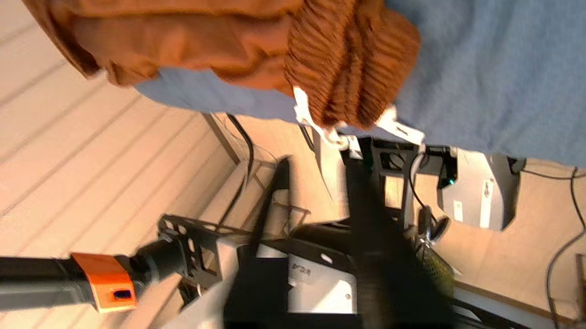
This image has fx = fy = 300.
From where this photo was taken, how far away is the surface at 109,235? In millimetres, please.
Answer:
The camera is 1241 mm from the surface at 109,235.
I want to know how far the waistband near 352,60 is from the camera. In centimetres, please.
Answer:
Close to 21.0 cm.
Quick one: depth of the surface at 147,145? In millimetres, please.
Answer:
Somewhere near 1350 mm.
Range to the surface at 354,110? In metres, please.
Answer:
The camera is 0.231 m from the surface at 354,110.
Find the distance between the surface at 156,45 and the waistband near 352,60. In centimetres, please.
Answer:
~19.9 cm
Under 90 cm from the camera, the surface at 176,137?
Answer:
no
